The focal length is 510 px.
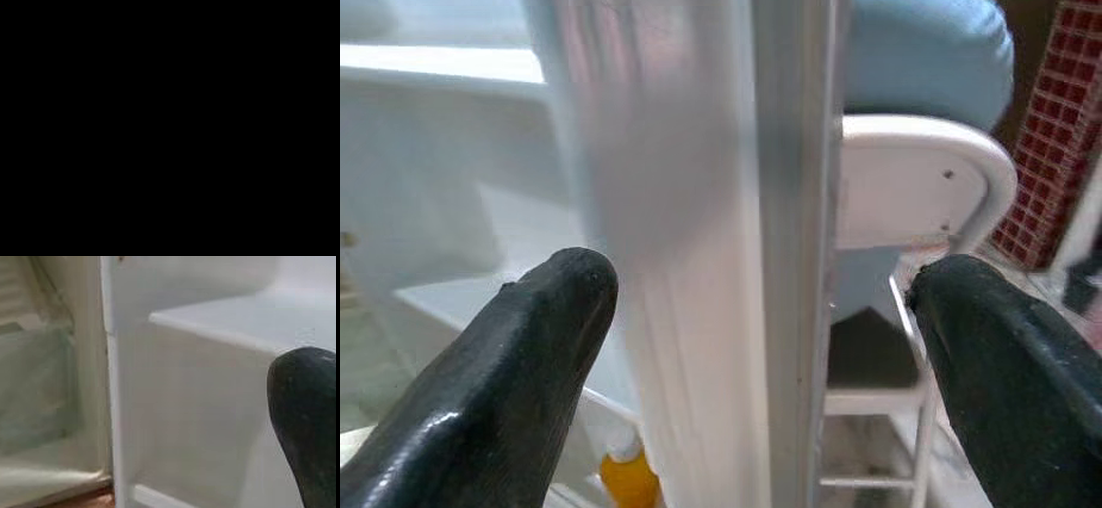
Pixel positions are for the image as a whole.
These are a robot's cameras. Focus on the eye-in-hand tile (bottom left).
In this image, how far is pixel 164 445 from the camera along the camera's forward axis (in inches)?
21.58

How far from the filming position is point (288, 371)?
9.8 cm

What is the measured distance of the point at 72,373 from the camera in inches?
29.12

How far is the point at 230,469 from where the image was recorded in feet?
1.99

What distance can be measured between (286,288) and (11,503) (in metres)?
0.51

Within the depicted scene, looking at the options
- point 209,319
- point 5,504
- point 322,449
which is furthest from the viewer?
point 5,504

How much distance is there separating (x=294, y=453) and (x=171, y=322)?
0.32 m

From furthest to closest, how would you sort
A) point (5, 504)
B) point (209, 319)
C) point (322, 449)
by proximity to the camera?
point (5, 504), point (209, 319), point (322, 449)

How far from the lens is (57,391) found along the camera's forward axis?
75.2 centimetres

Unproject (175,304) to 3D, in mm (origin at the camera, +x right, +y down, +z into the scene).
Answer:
(6, -65, 425)

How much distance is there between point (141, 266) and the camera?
1.353ft

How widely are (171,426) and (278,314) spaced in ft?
0.58

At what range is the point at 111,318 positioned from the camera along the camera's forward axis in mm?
414

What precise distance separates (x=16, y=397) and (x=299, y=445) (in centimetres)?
67.5

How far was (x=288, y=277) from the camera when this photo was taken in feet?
1.40

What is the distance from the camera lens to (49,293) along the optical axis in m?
0.71

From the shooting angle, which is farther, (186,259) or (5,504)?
(5,504)

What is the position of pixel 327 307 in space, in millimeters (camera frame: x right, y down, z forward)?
(125, -60, 421)

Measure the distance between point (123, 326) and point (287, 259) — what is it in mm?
141

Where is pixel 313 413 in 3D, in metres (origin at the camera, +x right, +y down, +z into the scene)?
(0.024, 0.005, 0.090)

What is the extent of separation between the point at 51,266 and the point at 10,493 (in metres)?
0.34
